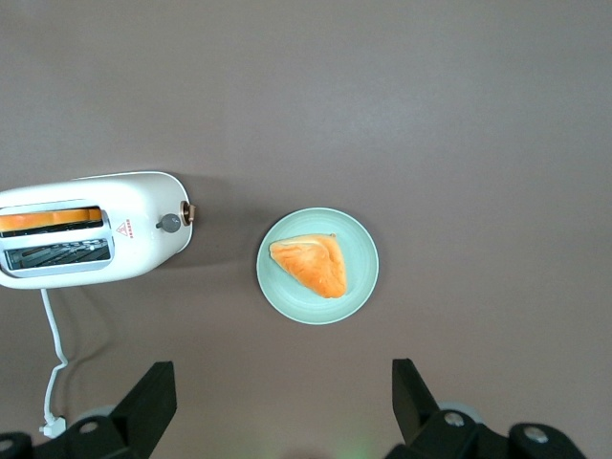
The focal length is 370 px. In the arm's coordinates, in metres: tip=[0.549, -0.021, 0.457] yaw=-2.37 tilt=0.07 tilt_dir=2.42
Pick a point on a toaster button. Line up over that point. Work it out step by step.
Toaster button: at (169, 223)
Going straight down, the gripper lands at: (303, 209)
Offset right in the picture ≈ -0.166 m
Offset up in the picture ≈ 0.006 m (measured in the arm's xy plane; from this camera angle, the point appears below the landing spot)
Picture right, in the arm's axes = (cos(yaw), sin(yaw)) = (cos(-2.37), sin(-2.37)) = (-0.717, -0.697)
Picture up, in the arm's axes = (-sin(yaw), cos(yaw)) = (0.697, -0.717)
Move = offset right * picture right + offset up * picture up = -0.166 * (-0.717, -0.697) + 0.006 * (0.697, -0.717) = (0.123, 0.111) m
Target = tip + move = (0.549, -0.021) + (0.123, 0.111) = (0.672, 0.090) m
Length of the move = sqrt(0.123^2 + 0.111^2) = 0.166 m
Lined up before the move (within 0.02 m)? 0.166 >= 0.02, so no
